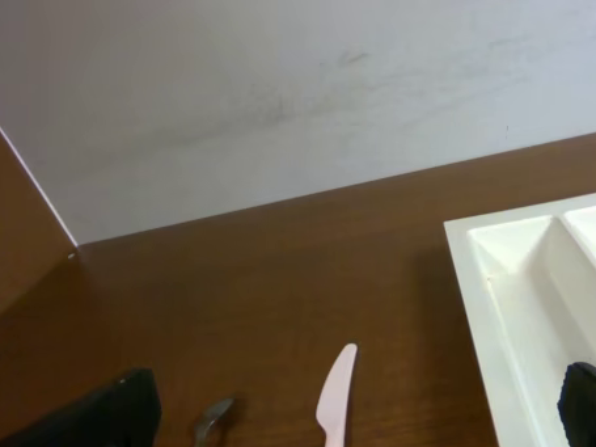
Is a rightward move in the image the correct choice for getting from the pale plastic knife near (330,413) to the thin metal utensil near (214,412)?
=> no
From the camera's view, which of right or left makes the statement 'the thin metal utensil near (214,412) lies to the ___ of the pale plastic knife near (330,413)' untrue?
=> right
